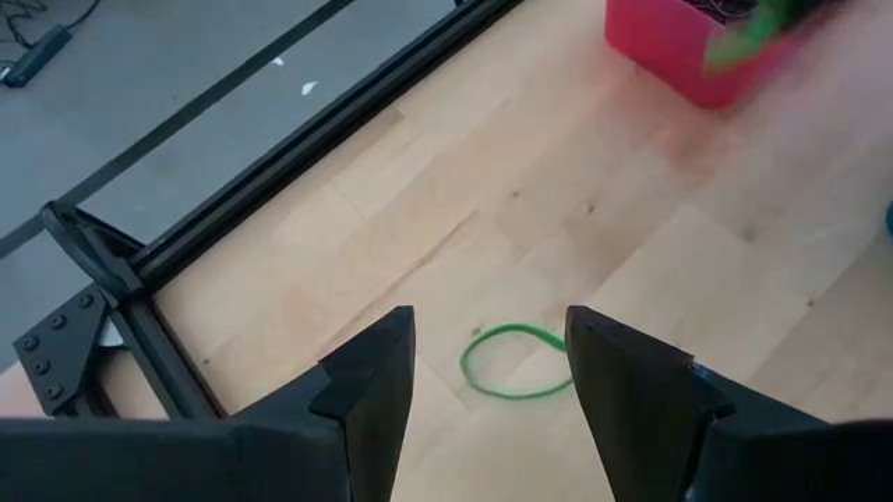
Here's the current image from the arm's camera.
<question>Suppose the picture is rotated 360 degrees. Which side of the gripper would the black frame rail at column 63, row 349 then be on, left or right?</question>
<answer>left</answer>
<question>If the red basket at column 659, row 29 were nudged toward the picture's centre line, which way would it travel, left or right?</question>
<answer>left</answer>
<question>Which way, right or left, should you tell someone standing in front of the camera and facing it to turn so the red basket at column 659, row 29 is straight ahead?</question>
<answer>left</answer>
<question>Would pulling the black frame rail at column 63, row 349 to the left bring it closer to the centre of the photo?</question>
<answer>no</answer>
